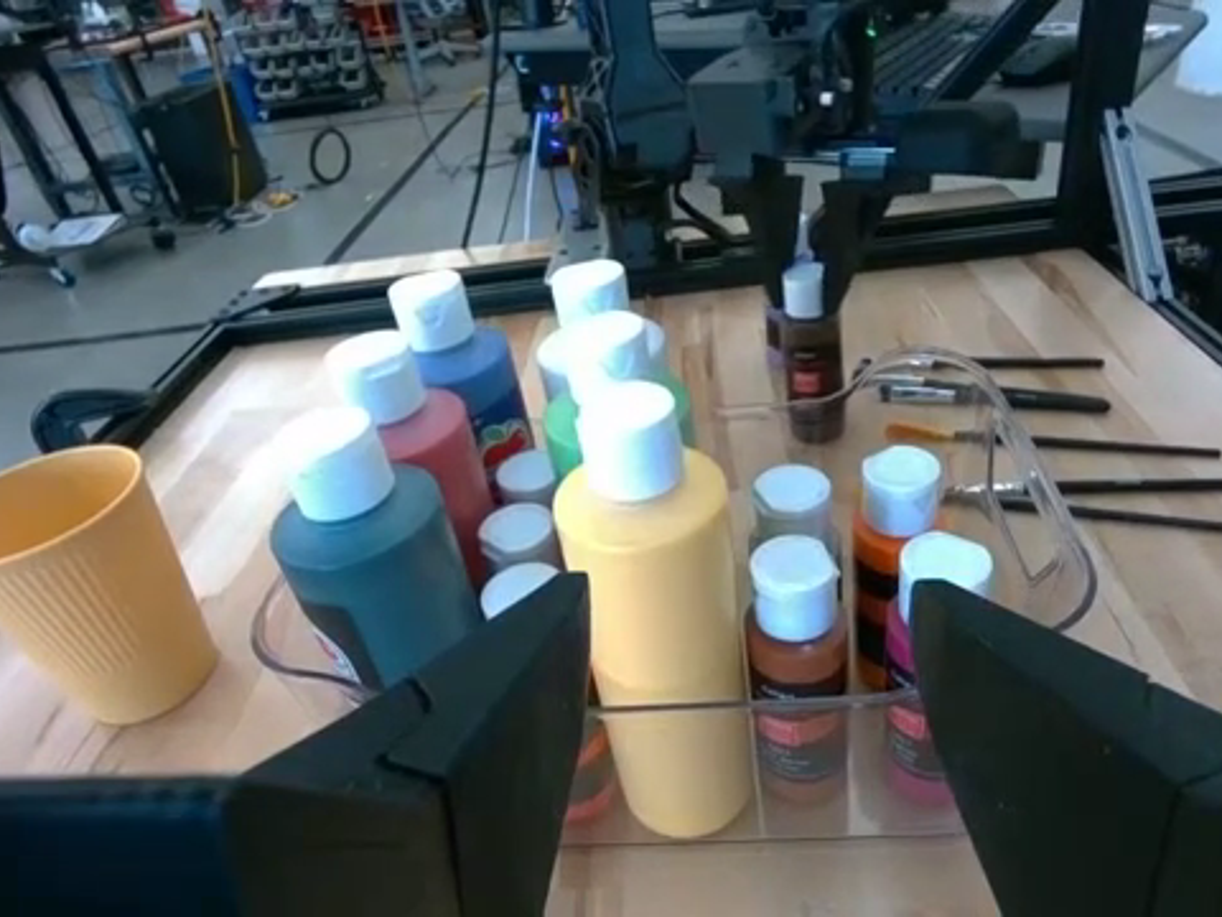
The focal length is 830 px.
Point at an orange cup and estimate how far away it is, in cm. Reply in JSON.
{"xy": [67, 574], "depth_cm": 31.1}
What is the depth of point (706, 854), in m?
0.288
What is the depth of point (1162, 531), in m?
0.392
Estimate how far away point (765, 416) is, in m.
0.520
